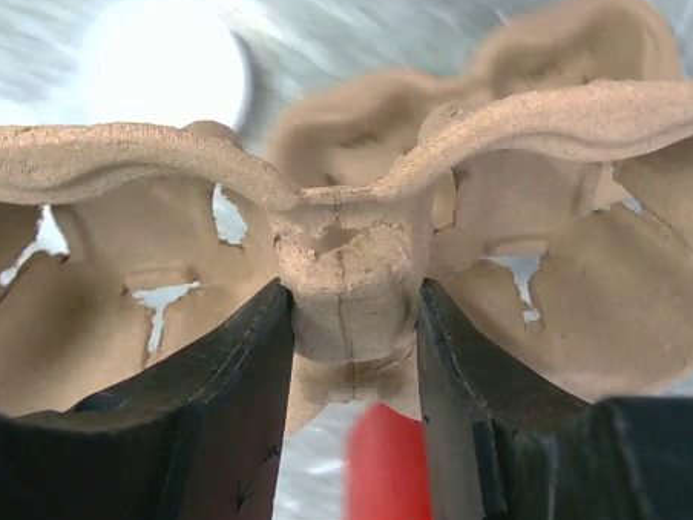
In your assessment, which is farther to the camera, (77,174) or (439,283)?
(439,283)

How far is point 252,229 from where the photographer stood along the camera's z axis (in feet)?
0.447

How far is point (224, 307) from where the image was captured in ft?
0.520

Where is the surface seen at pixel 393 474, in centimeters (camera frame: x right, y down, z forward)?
(2.3, 10.2, 29.4)

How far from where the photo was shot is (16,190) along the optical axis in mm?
111

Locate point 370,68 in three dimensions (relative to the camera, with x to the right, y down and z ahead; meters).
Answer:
(0.014, -0.112, 0.346)

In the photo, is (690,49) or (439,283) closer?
(439,283)

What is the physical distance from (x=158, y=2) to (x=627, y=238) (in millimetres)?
296

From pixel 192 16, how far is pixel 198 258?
23.5 centimetres

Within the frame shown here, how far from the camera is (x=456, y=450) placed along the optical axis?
76 mm

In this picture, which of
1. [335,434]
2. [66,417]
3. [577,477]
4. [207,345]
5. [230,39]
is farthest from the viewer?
[335,434]

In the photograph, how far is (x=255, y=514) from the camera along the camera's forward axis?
10.7 cm

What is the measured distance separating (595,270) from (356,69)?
233 millimetres

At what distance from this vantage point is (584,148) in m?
0.113

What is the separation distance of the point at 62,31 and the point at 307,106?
0.164 m

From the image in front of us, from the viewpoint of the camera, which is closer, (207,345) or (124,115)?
(207,345)

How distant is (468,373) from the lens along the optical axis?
0.089 meters

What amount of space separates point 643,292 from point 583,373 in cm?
2.5

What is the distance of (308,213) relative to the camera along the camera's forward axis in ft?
0.391

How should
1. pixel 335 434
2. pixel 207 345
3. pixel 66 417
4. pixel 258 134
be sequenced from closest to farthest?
pixel 66 417, pixel 207 345, pixel 258 134, pixel 335 434

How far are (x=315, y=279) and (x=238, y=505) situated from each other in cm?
4.6

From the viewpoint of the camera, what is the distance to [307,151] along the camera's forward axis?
31.3cm

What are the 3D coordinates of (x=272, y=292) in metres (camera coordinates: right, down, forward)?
(-0.016, 0.007, 0.134)
